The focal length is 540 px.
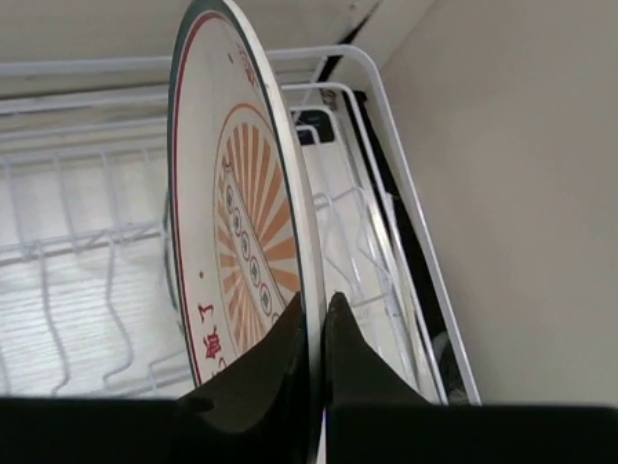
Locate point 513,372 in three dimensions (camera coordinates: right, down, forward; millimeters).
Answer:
(177, 121, 452)

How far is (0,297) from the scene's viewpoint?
0.379 meters

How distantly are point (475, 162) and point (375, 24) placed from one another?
14.6 cm

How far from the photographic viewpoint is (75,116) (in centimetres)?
42.7

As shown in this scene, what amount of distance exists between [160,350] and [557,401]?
0.309 m

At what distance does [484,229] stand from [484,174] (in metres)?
0.047

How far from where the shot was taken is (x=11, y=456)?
0.105ft

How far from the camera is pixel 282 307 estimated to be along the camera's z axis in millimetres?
173

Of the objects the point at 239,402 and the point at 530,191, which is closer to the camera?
the point at 239,402

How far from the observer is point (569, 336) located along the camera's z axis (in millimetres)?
388

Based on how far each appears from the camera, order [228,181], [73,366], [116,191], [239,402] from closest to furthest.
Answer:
1. [239,402]
2. [228,181]
3. [73,366]
4. [116,191]

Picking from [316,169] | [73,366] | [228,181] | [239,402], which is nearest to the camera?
[239,402]

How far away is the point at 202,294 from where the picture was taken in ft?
0.838

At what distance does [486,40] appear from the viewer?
40.1 centimetres

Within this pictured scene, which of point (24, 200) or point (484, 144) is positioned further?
point (484, 144)

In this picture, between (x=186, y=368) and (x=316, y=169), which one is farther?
(x=316, y=169)

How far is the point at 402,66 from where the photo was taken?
0.506 m

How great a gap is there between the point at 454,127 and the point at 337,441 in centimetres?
45.3

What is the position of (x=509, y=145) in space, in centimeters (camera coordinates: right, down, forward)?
(15.3, -6.6, 40.2)

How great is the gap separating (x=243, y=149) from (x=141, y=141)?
0.274 meters

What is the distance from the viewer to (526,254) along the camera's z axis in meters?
0.411

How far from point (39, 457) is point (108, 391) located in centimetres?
38.7

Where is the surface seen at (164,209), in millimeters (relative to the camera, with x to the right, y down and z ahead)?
(-111, -17, 428)
